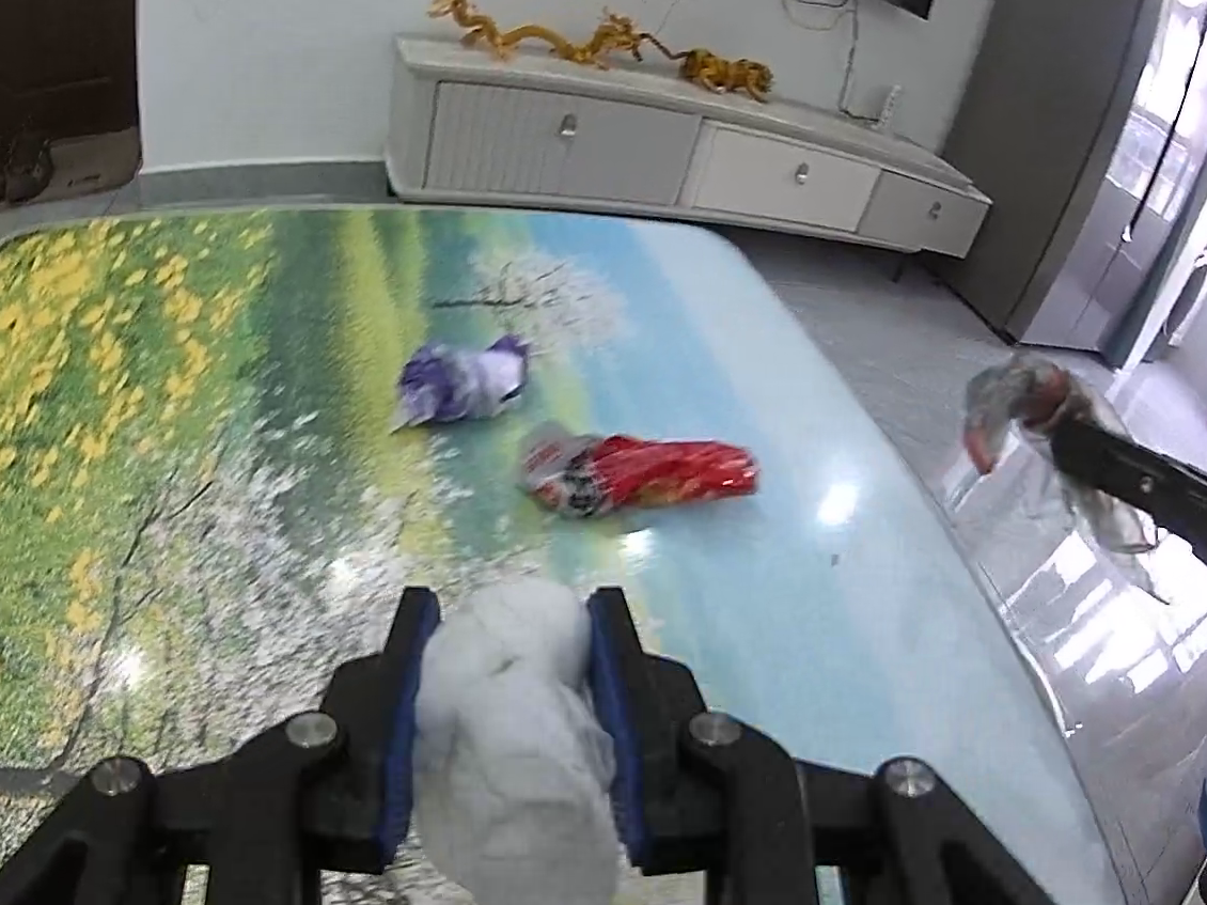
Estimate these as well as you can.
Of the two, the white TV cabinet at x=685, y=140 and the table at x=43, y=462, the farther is the white TV cabinet.
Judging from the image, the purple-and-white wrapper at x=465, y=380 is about 0.06 meters long.
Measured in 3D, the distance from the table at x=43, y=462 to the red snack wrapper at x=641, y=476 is 0.27 meters.
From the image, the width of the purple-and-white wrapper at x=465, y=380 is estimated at 0.03 meters.
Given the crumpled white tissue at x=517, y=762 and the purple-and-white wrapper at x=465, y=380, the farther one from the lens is the purple-and-white wrapper.
